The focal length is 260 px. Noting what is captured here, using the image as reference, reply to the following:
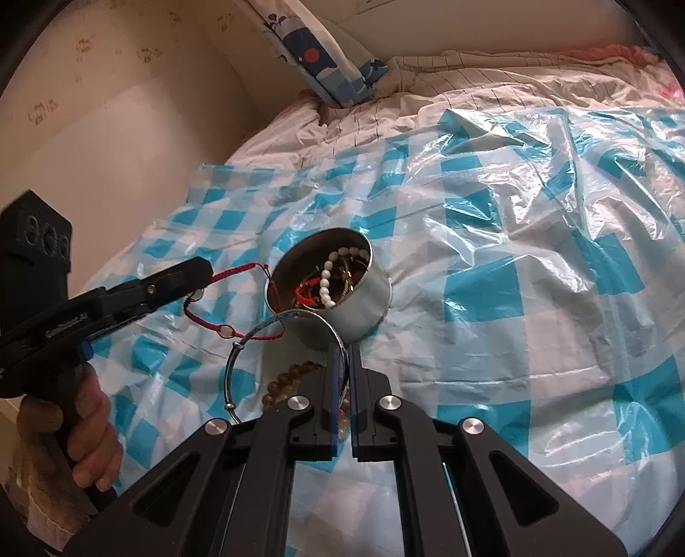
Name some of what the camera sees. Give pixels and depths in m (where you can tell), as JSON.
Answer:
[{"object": "thin silver bangle", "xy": [233, 360]}, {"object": "brown bead bracelet", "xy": [287, 377]}, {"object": "red cord bracelet", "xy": [240, 274]}, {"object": "round metal tin", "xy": [364, 313], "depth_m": 0.193}]

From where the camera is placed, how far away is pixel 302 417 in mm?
74

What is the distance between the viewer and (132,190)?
1.977ft

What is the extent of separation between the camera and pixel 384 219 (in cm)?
28.9

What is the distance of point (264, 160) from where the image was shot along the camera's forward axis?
0.61m

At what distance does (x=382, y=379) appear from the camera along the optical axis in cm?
9.6

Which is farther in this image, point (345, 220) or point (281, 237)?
point (281, 237)

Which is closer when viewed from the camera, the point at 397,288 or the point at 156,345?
the point at 397,288

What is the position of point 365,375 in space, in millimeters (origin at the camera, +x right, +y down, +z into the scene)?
(8, 34, 97)

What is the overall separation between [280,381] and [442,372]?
126mm

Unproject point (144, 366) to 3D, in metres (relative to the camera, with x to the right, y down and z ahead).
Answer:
(-0.279, 0.110, 0.280)

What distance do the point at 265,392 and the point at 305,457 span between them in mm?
148

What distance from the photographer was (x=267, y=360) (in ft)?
0.73

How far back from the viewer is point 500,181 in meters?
0.24

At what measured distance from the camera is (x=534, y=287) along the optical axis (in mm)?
145

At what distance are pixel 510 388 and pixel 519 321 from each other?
0.04 m

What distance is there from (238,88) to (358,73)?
24.97 inches

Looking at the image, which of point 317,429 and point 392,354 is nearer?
point 317,429
